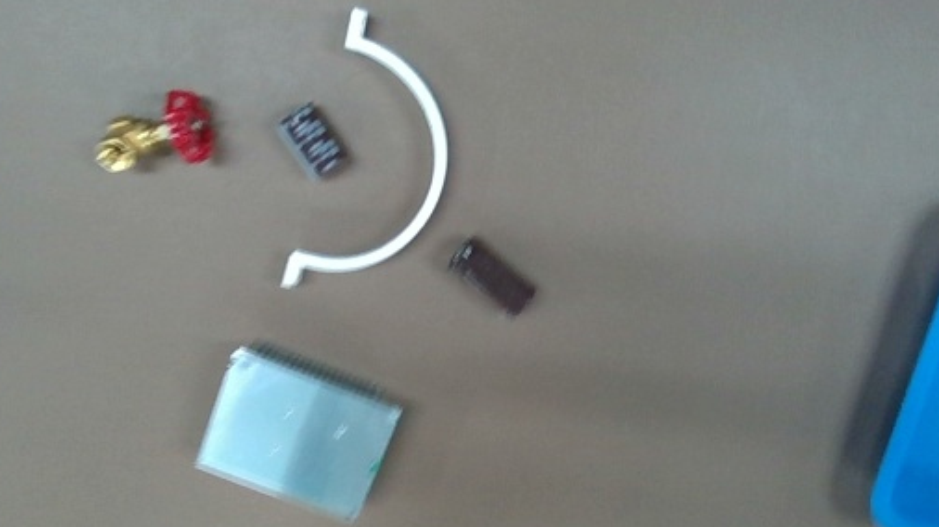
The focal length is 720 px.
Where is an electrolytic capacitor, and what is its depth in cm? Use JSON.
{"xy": [314, 143], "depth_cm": 50.4}
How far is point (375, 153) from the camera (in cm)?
52.4
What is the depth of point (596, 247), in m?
0.53
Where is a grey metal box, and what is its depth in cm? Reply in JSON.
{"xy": [299, 461], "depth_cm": 54.7}
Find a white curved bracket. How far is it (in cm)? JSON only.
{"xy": [440, 158], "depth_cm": 51.0}
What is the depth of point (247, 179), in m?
0.53
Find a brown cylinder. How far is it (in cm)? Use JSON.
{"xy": [494, 277], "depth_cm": 52.9}
